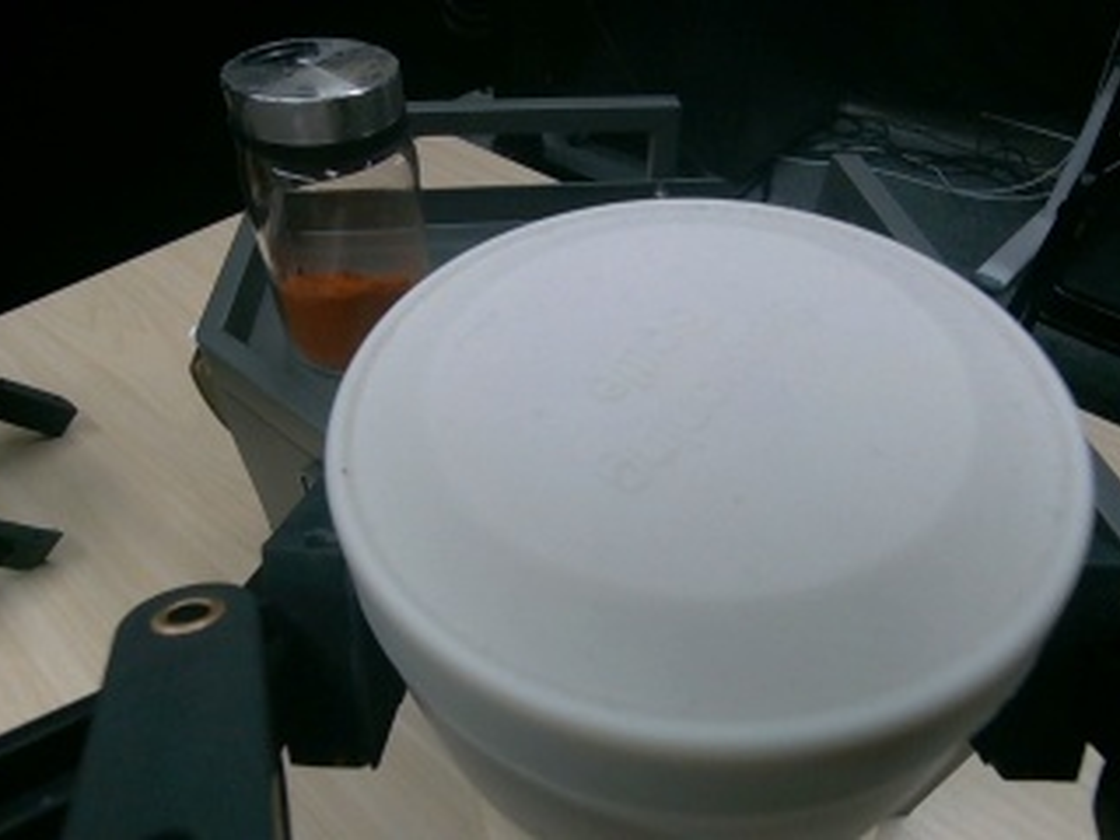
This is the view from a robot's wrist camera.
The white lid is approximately 0.07 m in width.
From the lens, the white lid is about 0.07 m away.
